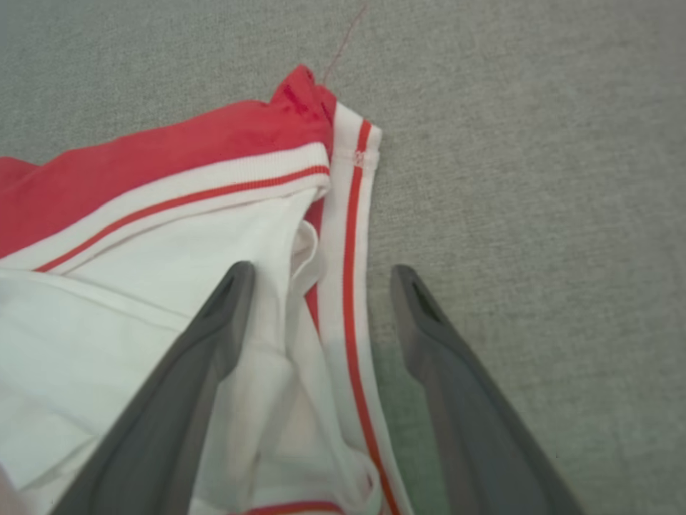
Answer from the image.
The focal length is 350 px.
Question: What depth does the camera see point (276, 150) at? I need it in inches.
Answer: Point (276, 150) sits about 5 inches away.

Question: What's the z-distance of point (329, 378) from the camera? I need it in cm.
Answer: The camera is 11 centimetres from point (329, 378).

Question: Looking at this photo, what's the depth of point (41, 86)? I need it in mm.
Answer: 171 millimetres.

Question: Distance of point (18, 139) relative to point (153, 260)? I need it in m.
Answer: It comes to 0.12 metres.

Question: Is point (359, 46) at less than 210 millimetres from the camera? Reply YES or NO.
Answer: YES.

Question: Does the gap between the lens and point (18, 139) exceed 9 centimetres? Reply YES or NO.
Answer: YES.

